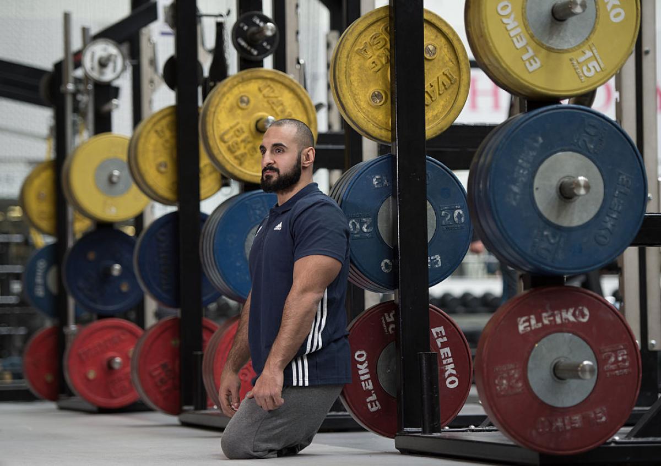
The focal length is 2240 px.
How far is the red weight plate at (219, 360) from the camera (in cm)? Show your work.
Edge pixels: (219, 328), (241, 400)
True span ~ 33.4 cm
Apparent span = sqrt((241 - 219)**2 + (400 - 328)**2) = 75 px
Depth = focal length * true span / apparent span = 2240 * 33.4 / 75 = 997.5 cm
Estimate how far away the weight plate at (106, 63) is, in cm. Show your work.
Edge pixels: (81, 61), (126, 61)
True span ~ 29.3 cm
Apparent span = 126 - 81 = 45 px
Depth = focal length * true span / apparent span = 2240 * 29.3 / 45 = 1458.5 cm
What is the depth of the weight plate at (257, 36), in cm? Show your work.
Edge pixels: (255, 11), (255, 61)
True span ~ 22.8 cm
Apparent span = 61 - 11 = 50 px
Depth = focal length * true span / apparent span = 2240 * 22.8 / 50 = 1021.4 cm
